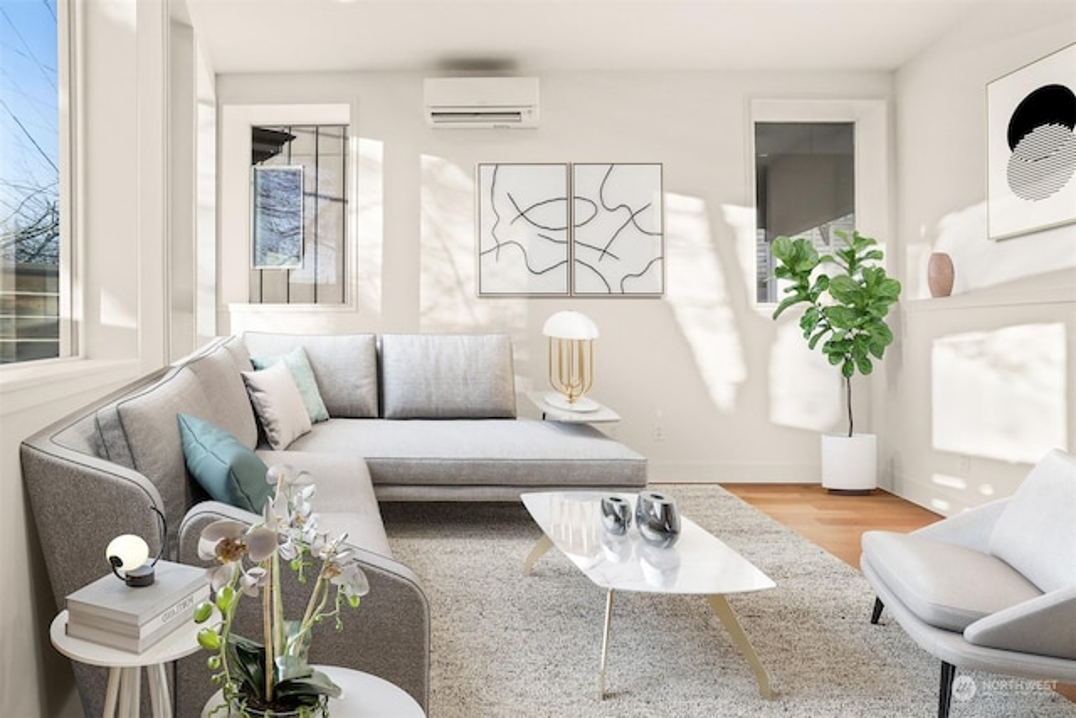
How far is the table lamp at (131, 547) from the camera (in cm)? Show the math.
Opposite edges: (151, 508), (151, 584)
True size ≈ 12.0 cm
Size in pixels = 584 - 508 = 76 px
Focal length ≈ 690 px
Depth = focal length * true size / size in pixels = 690 * 12.0 / 76 = 108.9 cm
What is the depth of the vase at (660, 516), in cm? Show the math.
Opposite edges: (657, 492), (657, 545)
True size ≈ 16.2 cm
Size in pixels = 545 - 492 = 53 px
Depth = focal length * true size / size in pixels = 690 * 16.2 / 53 = 210.9 cm
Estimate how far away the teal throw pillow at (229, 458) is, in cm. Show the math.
Opposite edges: (180, 441), (272, 495)
True size ≈ 26.8 cm
Size in pixels = sqrt((272 - 180)^2 + (495 - 441)^2) = 107 px
Depth = focal length * true size / size in pixels = 690 * 26.8 / 107 = 172.8 cm
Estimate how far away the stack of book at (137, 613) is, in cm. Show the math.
Opposite edges: (67, 628), (208, 593)
True size ≈ 21.7 cm
Size in pixels = sqrt((208 - 67)^2 + (628 - 593)^2) = 145 px
Depth = focal length * true size / size in pixels = 690 * 21.7 / 145 = 103.3 cm
